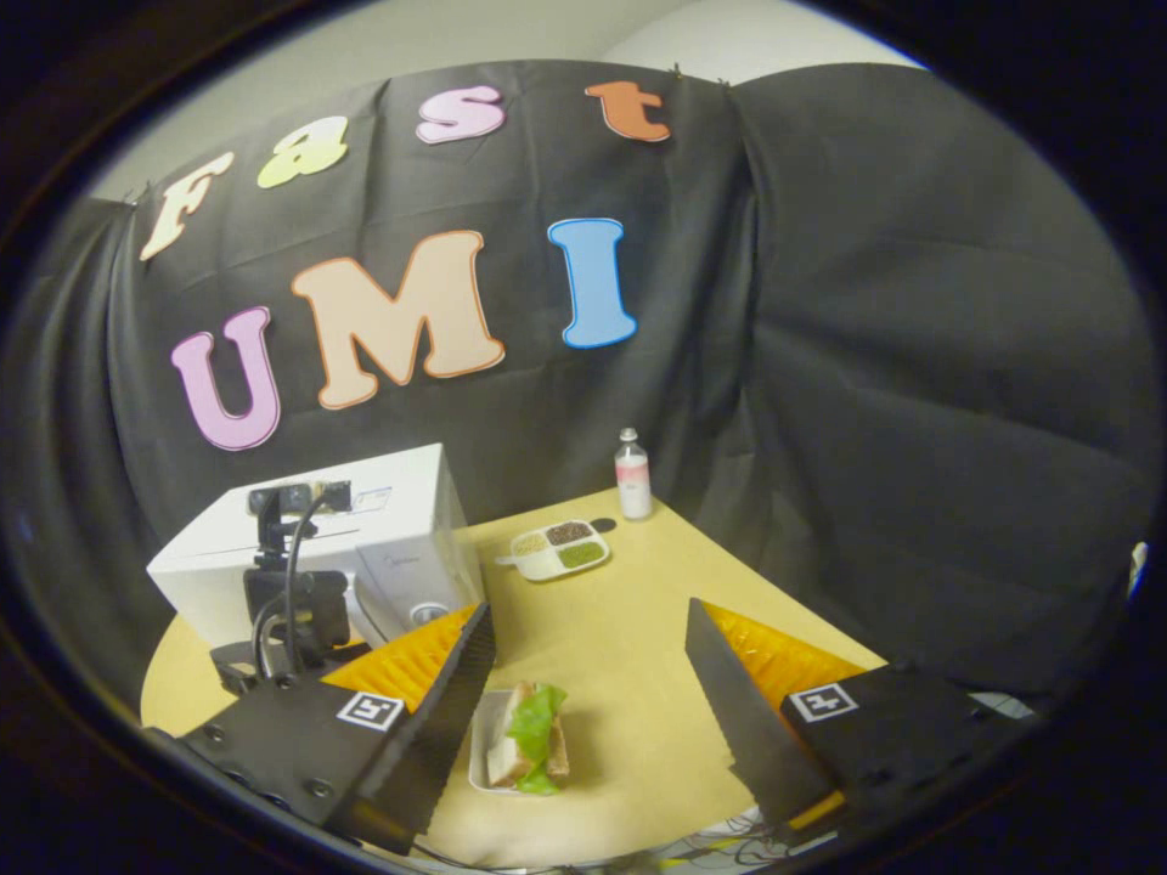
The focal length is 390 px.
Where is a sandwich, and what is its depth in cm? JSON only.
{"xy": [539, 739], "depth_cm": 20.8}
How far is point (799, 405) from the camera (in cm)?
71.9
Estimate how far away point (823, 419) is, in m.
0.672
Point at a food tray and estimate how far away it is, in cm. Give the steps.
Location: (554, 551)
Opposite edges: (507, 565), (601, 537)
Size in the image = √((601 - 507)² + (565 - 537)²) = 98 px
Real size ≈ 16.6 cm
Depth = focal length × real size / size in the image = 390 × 16.6 / 98 = 66.1 cm
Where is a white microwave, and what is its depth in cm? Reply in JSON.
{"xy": [393, 542], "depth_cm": 30.6}
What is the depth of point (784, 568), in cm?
85.9
